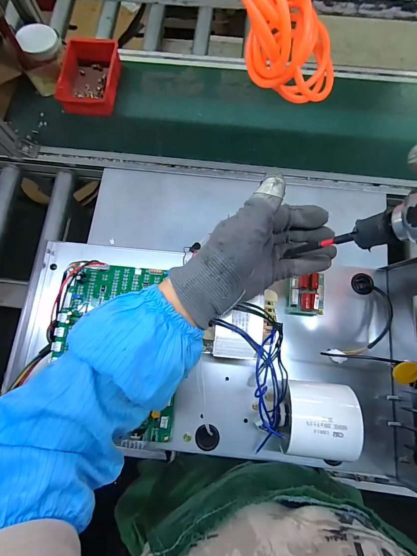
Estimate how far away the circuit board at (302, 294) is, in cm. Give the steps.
Edge pixels: (307, 274), (307, 316)
True size ≈ 5.3 cm
Apparent size = 316 - 274 = 42 px
Focal length ≈ 290 px
Depth = focal length * true size / apparent size = 290 * 5.3 / 42 = 36.6 cm
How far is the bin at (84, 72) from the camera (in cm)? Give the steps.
Edge pixels: (87, 38), (87, 115)
True size ≈ 20.5 cm
Apparent size = 115 - 38 = 77 px
Depth = focal length * true size / apparent size = 290 * 20.5 / 77 = 77.2 cm
